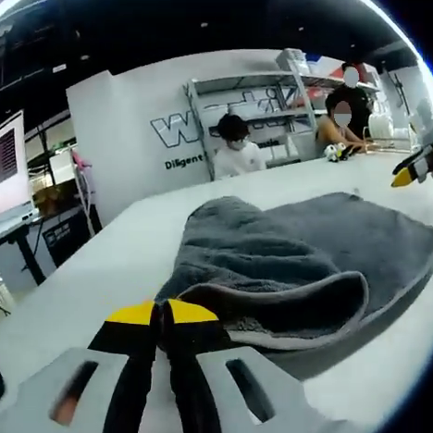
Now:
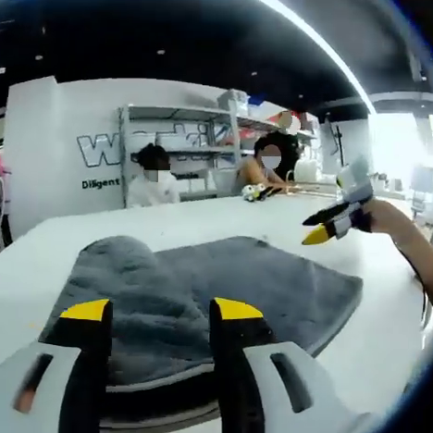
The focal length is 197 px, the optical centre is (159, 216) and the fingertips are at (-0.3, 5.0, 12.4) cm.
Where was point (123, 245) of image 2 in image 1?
[232, 204]
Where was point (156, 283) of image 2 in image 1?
[276, 230]
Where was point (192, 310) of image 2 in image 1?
[314, 250]
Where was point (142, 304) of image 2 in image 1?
[269, 248]
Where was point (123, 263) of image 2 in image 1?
[237, 218]
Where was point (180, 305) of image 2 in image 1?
[305, 246]
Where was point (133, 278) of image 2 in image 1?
[252, 229]
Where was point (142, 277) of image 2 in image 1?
[261, 226]
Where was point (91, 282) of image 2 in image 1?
[208, 240]
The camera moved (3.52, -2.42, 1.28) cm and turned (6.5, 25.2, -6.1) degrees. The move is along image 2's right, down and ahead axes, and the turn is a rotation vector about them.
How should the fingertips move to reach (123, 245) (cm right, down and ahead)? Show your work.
Same point in image 1: (232, 204)
Lens distortion: too large to triangulate
Estimated depth ≈ 34.2 cm
Right of the camera ≈ -6.4 cm
Down from the camera ≈ 5.3 cm
From the fingertips = (right, down, depth) - fingertips = (-6.4, 5.3, 34.2) - (-0.3, 5.0, 12.4) = (-6.1, 0.3, 21.8) cm
Between the fingers? no
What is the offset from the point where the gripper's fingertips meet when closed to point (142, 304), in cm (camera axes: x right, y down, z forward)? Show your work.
Same point in image 1: (269, 248)
Lens distortion: too large to triangulate
Estimated depth ≈ 18.9 cm
Right of the camera ≈ -1.7 cm
Down from the camera ≈ 9.2 cm
From the fingertips = (right, down, depth) - fingertips = (-1.7, 9.2, 18.9) - (-0.3, 5.0, 12.4) = (-1.4, 4.2, 6.5) cm
Between the fingers? no
